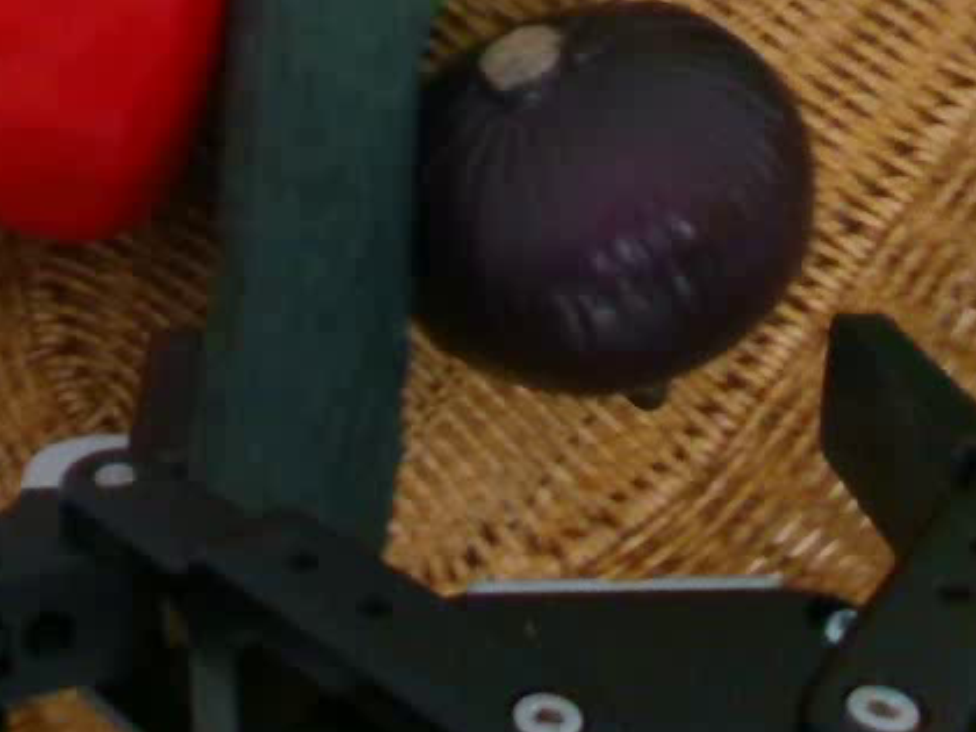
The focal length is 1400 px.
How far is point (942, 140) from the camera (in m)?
0.314
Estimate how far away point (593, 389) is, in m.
0.260
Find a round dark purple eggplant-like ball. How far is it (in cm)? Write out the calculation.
Position in the image: (614, 191)
Opposite edges: (418, 197), (813, 209)
Size in pixels = sqrt((813 - 418)^2 + (209 - 197)^2) = 395 px
Real size ≈ 7.2 cm
Distance = focal length * real size / size in pixels = 1400 * 7.2 / 395 = 25.5 cm
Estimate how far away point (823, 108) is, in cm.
31.7
